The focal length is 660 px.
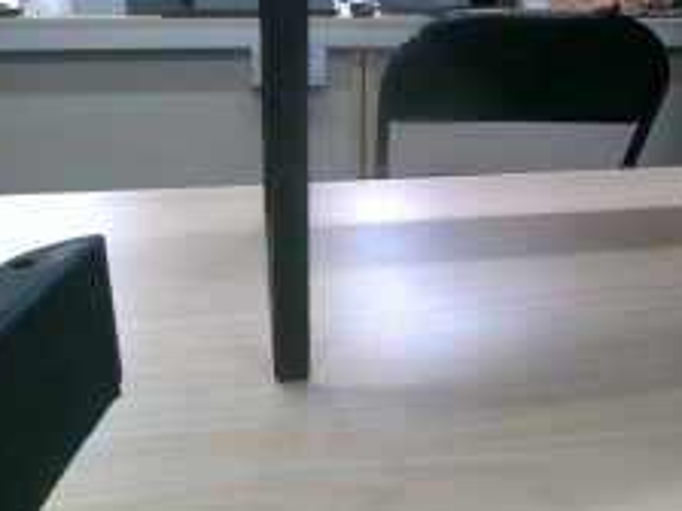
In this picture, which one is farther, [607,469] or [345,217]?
[345,217]

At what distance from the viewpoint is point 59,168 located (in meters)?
1.40

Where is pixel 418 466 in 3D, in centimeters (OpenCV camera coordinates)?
(2.7, 7.4, 23.6)

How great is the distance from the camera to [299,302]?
11.05 inches

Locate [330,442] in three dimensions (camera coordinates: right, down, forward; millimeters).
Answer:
(-4, 69, 250)

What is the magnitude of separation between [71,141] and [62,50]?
18.4cm

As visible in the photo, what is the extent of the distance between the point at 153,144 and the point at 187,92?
0.428ft

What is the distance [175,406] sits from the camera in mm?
276

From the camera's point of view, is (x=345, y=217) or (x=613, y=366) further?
(x=345, y=217)

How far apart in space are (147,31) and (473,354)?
3.998 ft

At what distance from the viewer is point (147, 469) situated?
23.8 centimetres

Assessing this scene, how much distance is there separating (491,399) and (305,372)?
0.08 metres

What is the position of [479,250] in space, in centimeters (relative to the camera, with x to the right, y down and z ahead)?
(9.3, -0.3, 44.0)

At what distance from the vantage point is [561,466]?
231 millimetres

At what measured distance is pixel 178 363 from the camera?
1.012 ft

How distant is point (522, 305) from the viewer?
357mm

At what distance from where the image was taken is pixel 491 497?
0.22m

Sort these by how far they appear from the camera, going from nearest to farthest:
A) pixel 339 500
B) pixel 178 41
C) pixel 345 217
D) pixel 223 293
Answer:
pixel 339 500 → pixel 223 293 → pixel 345 217 → pixel 178 41

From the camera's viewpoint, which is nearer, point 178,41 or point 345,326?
point 345,326

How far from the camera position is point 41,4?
4.747 feet

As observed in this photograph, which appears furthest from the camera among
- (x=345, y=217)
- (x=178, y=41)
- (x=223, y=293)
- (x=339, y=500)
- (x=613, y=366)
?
(x=178, y=41)

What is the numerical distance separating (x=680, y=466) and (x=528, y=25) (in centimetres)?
76.7

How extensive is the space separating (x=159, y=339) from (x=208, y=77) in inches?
45.11
